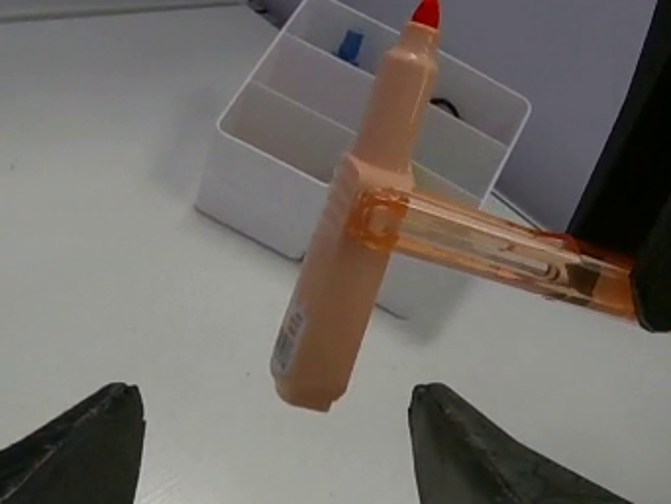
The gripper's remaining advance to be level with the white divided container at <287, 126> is 37.2cm.
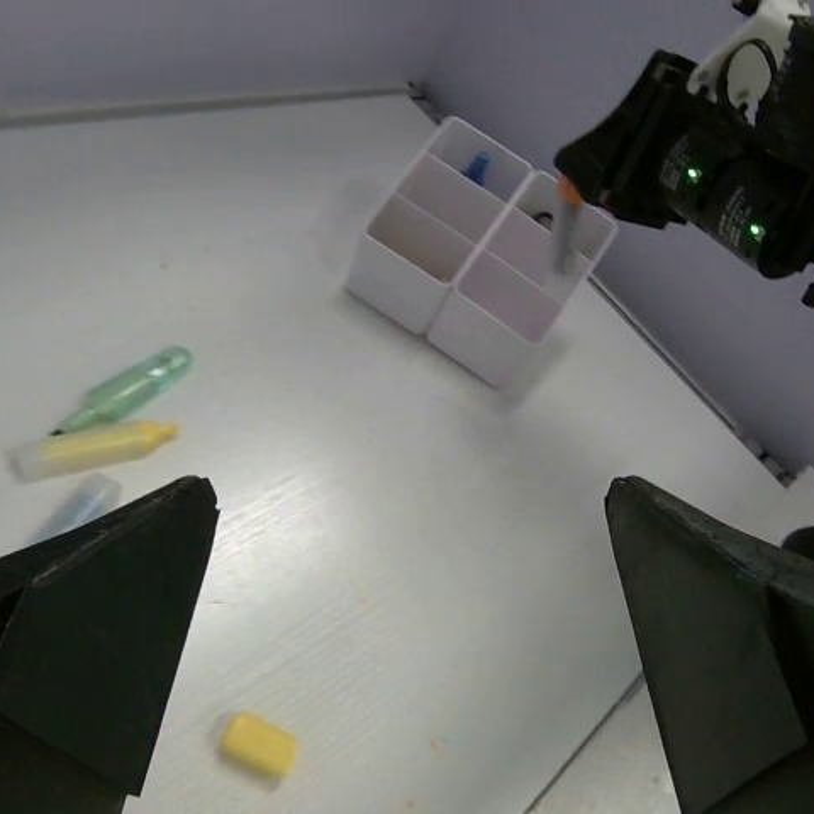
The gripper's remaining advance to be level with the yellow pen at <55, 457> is 16.9cm.
